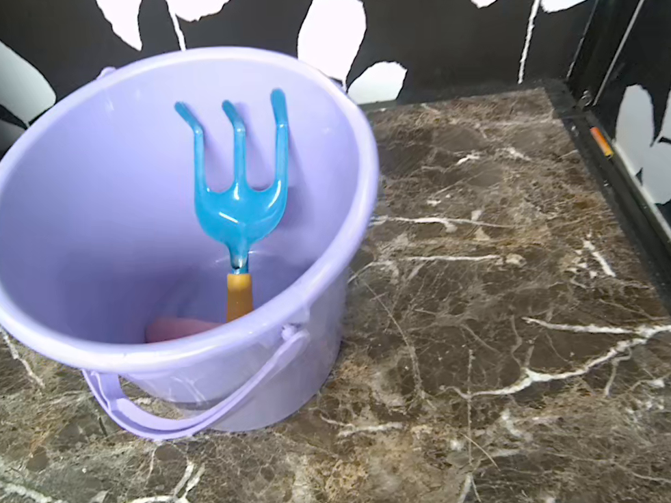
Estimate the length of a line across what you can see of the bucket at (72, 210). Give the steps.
Actual size ≈ 22.8 cm
Opposite edges: (121, 426), (216, 48)
Size in the image = √((216 − 121)² + (426 − 48)²) = 390 px
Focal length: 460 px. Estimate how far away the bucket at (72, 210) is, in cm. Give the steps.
Distance from the camera = focal length × actual size ÷ size in the image = 460 × 22.8 ÷ 390 = 26.9 cm
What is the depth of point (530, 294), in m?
0.394
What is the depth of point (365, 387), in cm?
35.9
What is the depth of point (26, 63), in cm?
49.9
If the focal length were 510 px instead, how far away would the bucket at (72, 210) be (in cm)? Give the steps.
Distance from the camera = focal length × actual size ÷ size in the image = 510 × 22.8 ÷ 390 = 29.8 cm
